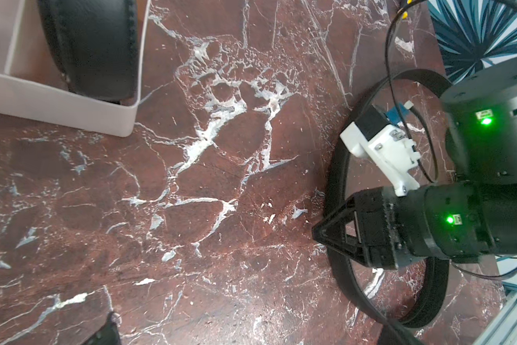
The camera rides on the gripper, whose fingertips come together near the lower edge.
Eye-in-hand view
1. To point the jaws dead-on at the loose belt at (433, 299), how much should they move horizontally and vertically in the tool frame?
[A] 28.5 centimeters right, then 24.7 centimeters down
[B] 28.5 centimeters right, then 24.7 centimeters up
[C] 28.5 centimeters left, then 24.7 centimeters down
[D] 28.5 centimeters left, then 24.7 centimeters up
[A] 28.5 centimeters right, then 24.7 centimeters down
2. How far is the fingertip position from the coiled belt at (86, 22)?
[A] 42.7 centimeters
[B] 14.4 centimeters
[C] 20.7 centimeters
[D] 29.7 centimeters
[B] 14.4 centimeters
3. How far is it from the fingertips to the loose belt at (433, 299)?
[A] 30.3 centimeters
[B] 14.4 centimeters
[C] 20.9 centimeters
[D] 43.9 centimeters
[D] 43.9 centimeters
